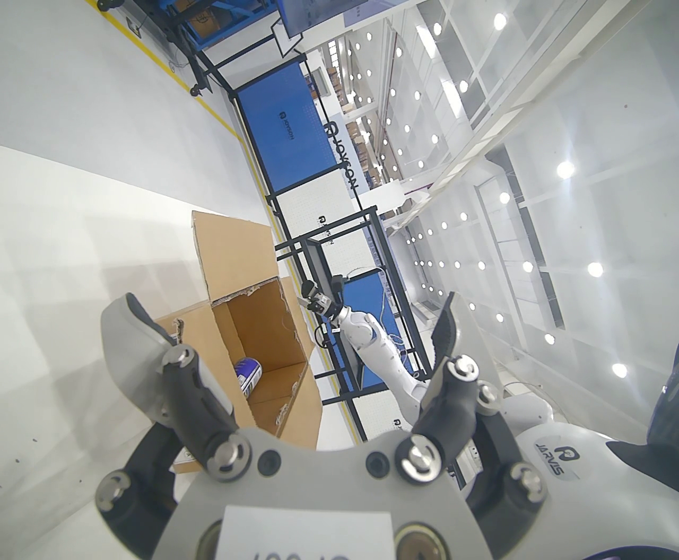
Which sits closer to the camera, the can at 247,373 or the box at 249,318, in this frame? the can
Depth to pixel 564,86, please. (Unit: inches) approx. 128.7 inches
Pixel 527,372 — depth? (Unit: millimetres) approx. 5075 millimetres
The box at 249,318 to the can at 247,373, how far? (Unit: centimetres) approx. 15.5 centimetres
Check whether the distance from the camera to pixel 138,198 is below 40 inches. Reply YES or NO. YES
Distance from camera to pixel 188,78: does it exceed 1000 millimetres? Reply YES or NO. YES
